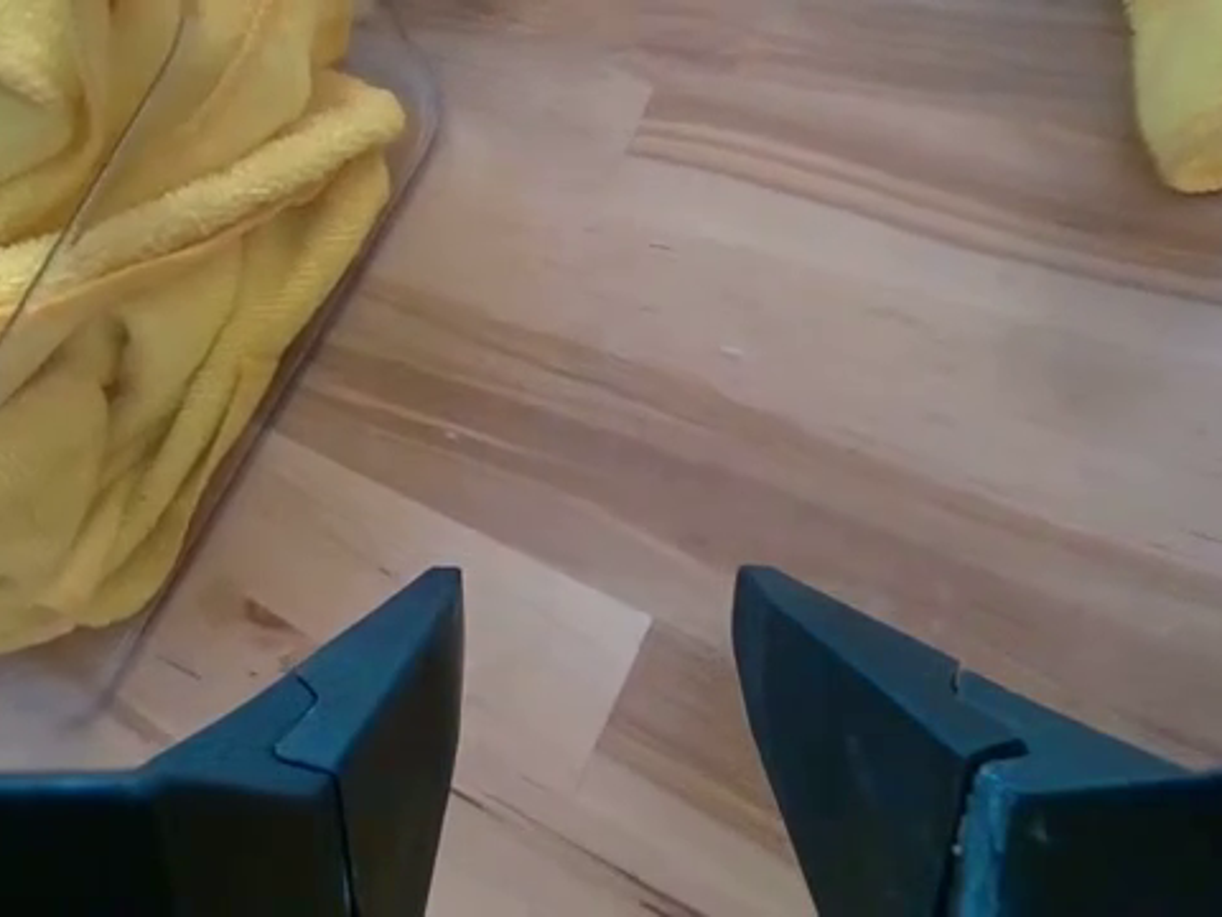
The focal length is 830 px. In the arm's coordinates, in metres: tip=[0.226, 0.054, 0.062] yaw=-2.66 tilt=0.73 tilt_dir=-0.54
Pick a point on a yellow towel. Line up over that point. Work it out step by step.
Yellow towel: pixel (34, 543)
Spot straight below the gripper: (732, 628)
Gap right in the picture ≈ -0.166 m
Gap up in the picture ≈ 0.023 m
Picture right, in the arm's axes = (cos(yaw), sin(yaw)) = (cos(-2.66), sin(-2.66)) = (-0.886, -0.463)
Picture up, in the arm's axes = (-sin(yaw), cos(yaw)) = (0.463, -0.886)
Move = gap right · picture right + gap up · picture up = -0.166 · (-0.886, -0.463) + 0.023 · (0.463, -0.886) = (0.158, 0.056) m
Goal = tip + move = (0.226, 0.054) + (0.158, 0.056) = (0.384, 0.110) m
Length of the move = √(0.158² + 0.056²) = 0.168 m
Lined up before moving (within 0.02 m)? 0.168 ≥ 0.02, so no
